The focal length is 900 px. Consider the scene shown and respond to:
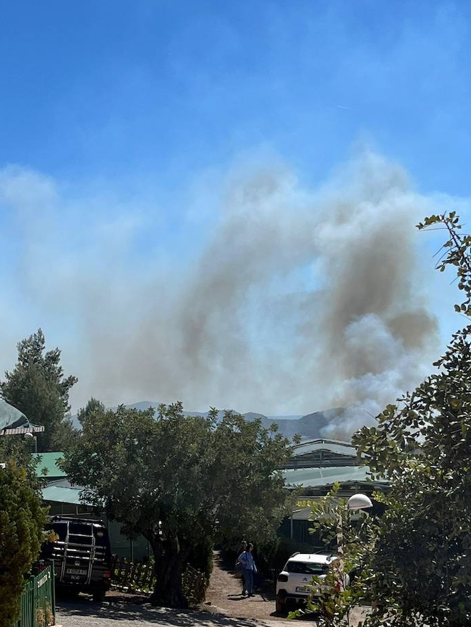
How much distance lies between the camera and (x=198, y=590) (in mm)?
23142

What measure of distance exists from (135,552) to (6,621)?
19.1 metres

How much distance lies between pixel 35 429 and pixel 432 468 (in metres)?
11.1

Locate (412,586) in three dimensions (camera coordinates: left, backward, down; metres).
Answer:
(-0.79, -4.01, 1.22)

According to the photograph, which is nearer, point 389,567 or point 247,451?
point 389,567

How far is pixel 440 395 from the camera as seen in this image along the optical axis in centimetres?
416

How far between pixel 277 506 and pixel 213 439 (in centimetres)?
230

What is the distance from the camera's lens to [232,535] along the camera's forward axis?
839 inches

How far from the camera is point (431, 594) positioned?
4001 mm

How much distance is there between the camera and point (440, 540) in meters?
4.06

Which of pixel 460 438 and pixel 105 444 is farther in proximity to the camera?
pixel 105 444

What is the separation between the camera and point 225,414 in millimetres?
22240

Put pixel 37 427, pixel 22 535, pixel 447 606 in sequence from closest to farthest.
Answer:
pixel 447 606 < pixel 22 535 < pixel 37 427

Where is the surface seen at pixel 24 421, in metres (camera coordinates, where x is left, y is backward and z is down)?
(3.24, -13.80, 1.67)

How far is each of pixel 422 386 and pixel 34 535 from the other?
7191 mm

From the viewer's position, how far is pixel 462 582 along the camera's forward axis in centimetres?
376

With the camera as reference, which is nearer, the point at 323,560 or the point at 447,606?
the point at 447,606

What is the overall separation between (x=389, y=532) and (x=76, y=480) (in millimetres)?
18346

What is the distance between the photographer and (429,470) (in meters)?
4.14

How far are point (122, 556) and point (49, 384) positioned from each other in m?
24.6

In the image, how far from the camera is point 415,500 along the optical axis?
4.15 m

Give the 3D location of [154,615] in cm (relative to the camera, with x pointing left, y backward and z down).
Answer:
(175, -1936, 653)

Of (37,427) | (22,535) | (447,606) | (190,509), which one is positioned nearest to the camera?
(447,606)
